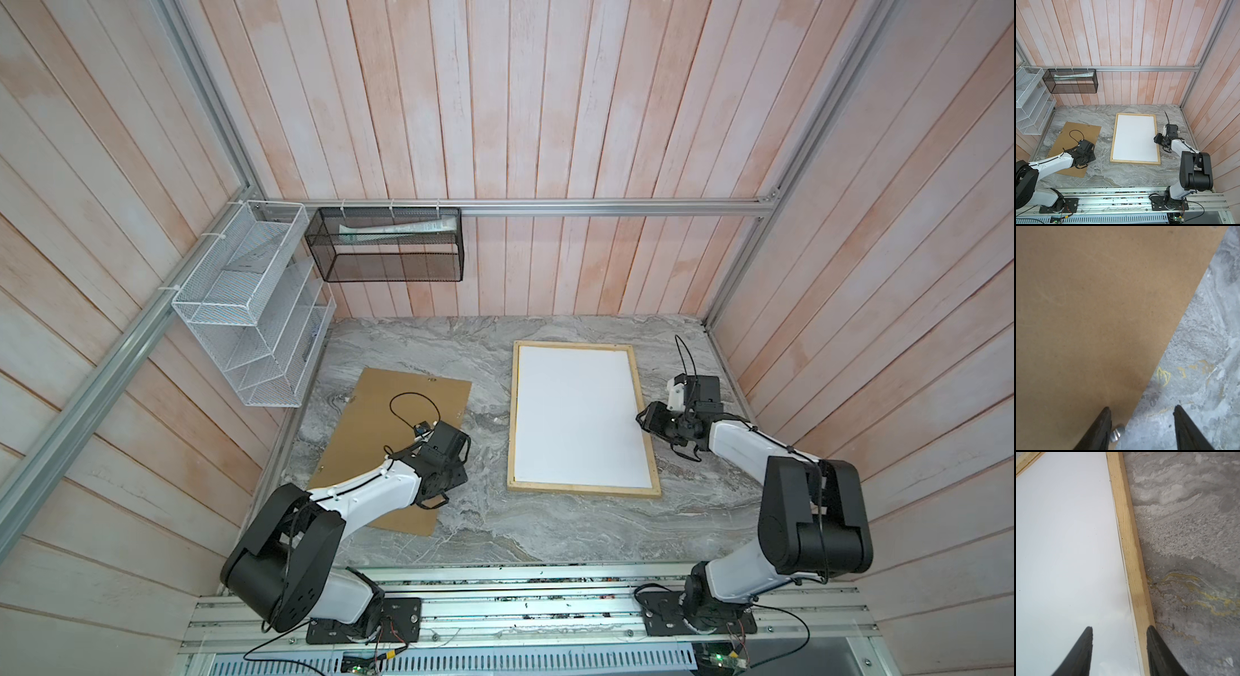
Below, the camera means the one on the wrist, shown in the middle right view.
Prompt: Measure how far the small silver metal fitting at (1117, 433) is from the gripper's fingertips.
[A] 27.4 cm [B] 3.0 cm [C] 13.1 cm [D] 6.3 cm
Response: B

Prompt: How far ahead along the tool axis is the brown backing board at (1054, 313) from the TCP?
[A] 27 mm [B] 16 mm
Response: A

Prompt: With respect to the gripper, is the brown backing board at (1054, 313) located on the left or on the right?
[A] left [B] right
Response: A

